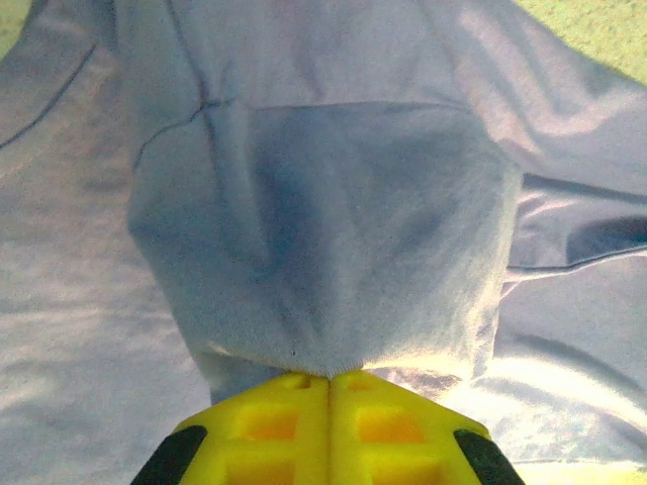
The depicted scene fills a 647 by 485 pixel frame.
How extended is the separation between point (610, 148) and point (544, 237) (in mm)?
67

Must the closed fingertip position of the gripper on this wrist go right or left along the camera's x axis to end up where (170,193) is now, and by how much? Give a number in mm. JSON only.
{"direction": "left", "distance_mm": 53}

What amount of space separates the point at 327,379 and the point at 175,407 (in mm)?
112

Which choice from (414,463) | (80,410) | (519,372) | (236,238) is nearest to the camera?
(414,463)

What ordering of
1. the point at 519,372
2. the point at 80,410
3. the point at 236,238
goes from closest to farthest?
the point at 236,238
the point at 80,410
the point at 519,372

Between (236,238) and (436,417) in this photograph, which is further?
(236,238)

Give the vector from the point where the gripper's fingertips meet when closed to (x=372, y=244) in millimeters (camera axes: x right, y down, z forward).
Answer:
(15, -34, 38)

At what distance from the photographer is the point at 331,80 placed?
16.4 centimetres

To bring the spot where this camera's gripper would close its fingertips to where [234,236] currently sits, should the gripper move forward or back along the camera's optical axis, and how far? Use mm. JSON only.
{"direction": "forward", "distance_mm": 33}

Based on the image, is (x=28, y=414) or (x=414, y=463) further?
(x=28, y=414)

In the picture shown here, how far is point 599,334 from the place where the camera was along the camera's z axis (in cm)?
28.6

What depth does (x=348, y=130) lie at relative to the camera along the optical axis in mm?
163

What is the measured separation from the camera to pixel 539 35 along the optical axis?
0.659 ft

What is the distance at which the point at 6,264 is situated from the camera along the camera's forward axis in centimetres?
13.2

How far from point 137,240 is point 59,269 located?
3.4cm

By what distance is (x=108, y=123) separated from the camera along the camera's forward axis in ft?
0.449

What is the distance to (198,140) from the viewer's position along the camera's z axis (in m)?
0.137

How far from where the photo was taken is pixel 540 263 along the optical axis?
0.238 metres

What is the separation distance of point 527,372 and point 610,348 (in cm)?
9.1

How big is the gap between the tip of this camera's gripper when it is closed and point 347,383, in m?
0.015

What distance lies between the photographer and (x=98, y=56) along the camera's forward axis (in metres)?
0.132

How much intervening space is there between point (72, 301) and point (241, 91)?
99 millimetres

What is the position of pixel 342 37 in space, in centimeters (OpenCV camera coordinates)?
(0.8, -8.5, 16.3)

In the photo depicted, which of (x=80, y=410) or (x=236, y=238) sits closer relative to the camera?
(x=236, y=238)

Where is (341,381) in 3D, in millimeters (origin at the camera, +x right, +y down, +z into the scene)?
(4, 28, 80)

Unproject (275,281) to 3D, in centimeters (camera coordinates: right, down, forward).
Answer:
(-1.4, 1.1, 11.2)

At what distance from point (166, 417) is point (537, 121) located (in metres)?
0.231
